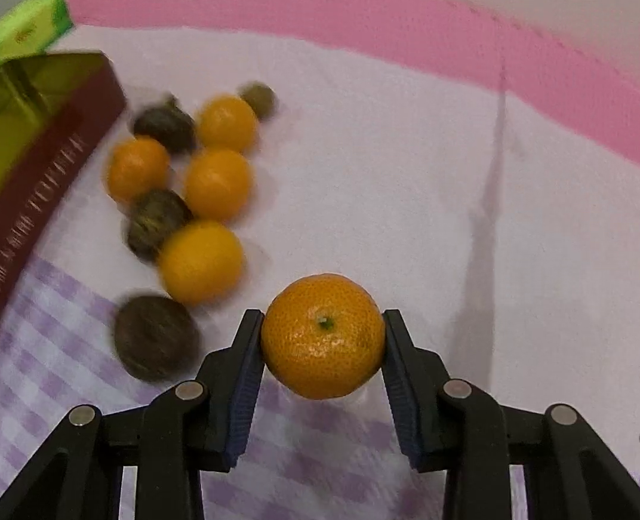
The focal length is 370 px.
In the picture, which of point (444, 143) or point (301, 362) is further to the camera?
point (444, 143)

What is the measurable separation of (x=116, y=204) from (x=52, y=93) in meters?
0.180

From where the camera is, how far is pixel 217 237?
0.159 metres

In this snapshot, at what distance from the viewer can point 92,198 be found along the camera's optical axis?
0.203 m

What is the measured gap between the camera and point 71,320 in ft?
0.546

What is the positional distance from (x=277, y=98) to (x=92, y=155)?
0.140 metres

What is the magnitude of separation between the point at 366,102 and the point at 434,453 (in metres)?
0.227

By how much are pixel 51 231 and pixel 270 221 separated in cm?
14.8

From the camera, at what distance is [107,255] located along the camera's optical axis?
18.6 centimetres

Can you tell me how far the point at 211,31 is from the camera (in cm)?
28.6

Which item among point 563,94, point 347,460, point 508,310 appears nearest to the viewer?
point 347,460

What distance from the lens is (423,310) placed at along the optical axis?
0.571ft

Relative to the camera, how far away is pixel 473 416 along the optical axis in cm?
7.0

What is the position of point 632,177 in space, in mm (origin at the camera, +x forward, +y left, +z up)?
(215, -257, 61)

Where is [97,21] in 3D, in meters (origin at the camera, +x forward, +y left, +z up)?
(0.318, 0.276, 0.284)

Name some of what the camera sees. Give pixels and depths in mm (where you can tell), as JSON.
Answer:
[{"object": "pink band", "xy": [384, 7]}, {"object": "tangerine", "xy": [322, 335], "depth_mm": 101}]

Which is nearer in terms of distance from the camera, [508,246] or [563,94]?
[508,246]

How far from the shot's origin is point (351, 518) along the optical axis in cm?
13.2
